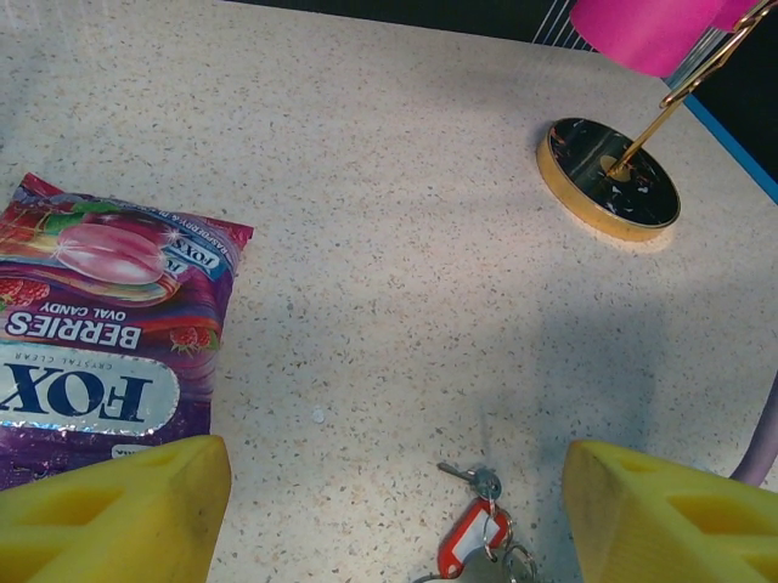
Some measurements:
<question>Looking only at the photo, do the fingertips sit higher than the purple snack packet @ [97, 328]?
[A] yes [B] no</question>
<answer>B</answer>
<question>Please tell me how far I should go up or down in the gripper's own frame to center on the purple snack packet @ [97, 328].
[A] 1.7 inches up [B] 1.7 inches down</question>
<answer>B</answer>
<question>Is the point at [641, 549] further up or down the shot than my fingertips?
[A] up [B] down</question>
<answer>B</answer>
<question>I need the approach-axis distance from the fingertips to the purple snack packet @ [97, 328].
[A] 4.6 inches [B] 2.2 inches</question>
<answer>A</answer>
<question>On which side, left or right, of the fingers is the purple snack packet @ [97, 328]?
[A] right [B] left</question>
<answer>B</answer>
